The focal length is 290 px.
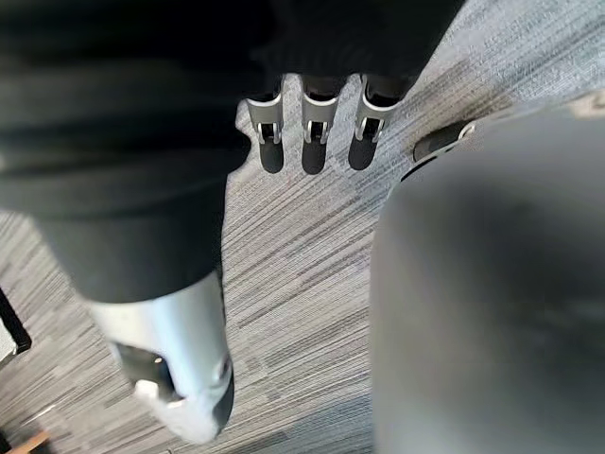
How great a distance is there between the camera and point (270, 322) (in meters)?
0.680

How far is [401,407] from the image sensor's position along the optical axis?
111mm

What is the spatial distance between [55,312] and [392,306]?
115.1cm

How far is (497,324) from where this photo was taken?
0.359 feet

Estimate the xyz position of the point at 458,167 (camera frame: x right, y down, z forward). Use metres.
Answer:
(0.100, -0.043, 0.175)

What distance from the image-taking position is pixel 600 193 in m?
0.118

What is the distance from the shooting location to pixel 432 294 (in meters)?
0.130

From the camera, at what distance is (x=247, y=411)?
735mm

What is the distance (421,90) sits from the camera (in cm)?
49.5

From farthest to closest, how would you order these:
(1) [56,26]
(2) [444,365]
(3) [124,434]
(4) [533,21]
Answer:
(3) [124,434]
(4) [533,21]
(2) [444,365]
(1) [56,26]

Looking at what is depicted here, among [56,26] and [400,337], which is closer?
[56,26]

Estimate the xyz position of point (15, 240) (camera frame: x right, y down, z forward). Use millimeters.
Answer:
(-921, 8, 931)

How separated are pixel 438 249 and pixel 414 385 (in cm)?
6.6

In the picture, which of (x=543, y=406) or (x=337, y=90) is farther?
(x=337, y=90)

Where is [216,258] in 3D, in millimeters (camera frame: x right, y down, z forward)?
(-19, 5, 70)

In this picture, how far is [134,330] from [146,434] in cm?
107.2

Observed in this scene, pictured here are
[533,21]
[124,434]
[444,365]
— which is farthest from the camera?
[124,434]

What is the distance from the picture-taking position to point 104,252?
0.174 feet

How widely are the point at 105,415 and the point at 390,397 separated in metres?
1.152

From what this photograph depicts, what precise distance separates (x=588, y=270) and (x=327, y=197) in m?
0.496

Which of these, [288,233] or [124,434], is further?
[124,434]

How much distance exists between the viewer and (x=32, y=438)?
3.522ft

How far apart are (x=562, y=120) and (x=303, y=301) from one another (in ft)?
1.780
